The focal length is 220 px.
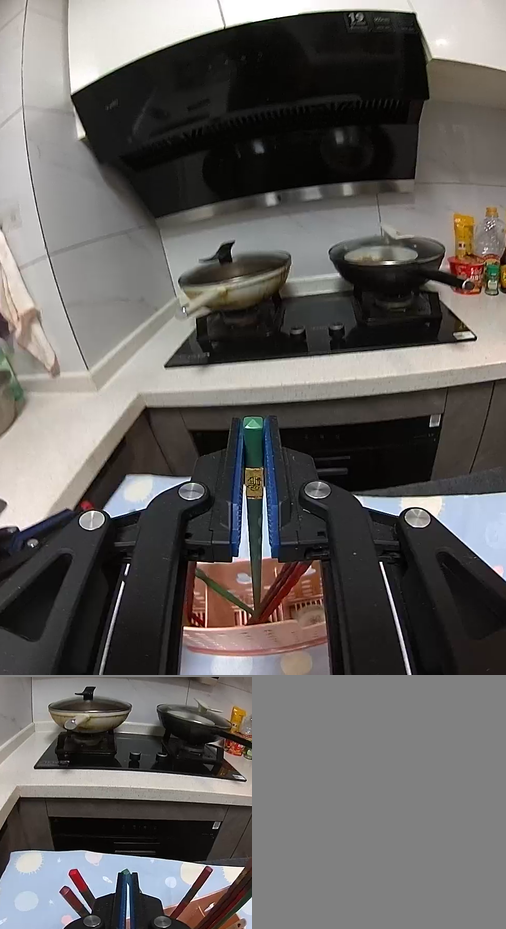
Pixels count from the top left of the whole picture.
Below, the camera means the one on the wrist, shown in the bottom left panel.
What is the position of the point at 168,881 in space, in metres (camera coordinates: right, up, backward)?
(0.083, -0.151, -0.392)

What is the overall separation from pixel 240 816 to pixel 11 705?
39.01 inches

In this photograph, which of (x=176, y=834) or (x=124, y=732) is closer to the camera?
(x=176, y=834)

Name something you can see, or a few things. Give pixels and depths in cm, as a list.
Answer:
- lidded wok (89,715): 66.7 cm
- dark frying pan (193,724): 72.3 cm
- black hob (138,757): 72.1 cm

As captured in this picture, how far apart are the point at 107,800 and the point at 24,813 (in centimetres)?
26.9

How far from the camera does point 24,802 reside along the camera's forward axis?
610mm

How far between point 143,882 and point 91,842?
0.368m

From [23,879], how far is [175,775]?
539 mm

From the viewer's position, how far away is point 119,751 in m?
0.821

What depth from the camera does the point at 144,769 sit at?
0.701 meters

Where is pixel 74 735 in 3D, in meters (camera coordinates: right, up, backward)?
(-0.211, 0.279, -0.842)

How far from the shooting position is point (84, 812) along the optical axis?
0.652 metres

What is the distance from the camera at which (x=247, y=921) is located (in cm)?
33.3

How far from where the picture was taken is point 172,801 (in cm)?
65.1

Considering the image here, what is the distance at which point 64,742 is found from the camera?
76.9 cm

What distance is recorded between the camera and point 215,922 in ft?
0.695

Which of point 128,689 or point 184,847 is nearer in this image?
point 184,847

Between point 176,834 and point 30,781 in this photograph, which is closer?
point 30,781
